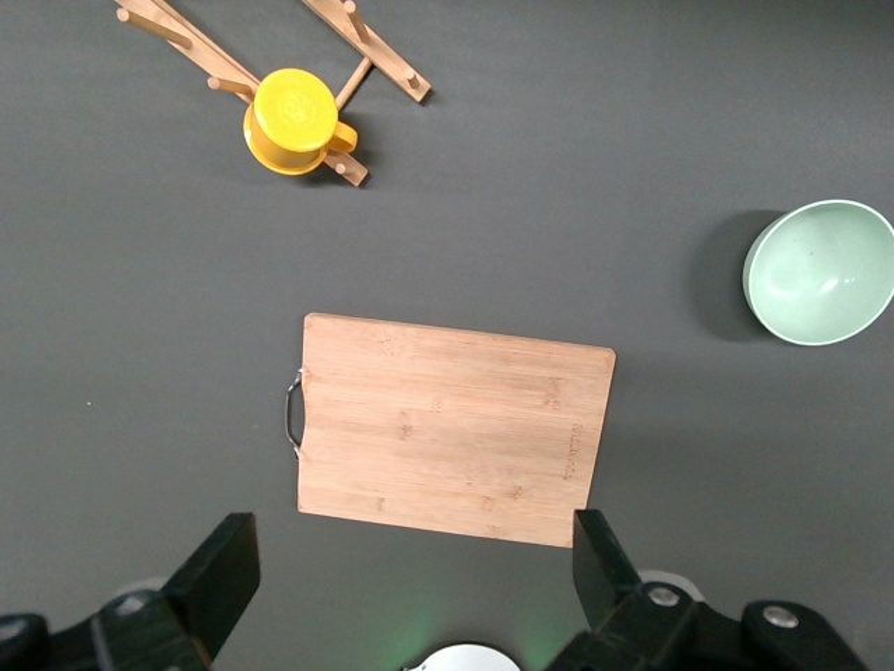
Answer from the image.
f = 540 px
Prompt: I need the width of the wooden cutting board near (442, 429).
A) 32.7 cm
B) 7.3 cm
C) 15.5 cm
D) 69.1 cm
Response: A

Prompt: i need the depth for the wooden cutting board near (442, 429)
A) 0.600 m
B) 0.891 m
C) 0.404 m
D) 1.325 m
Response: A

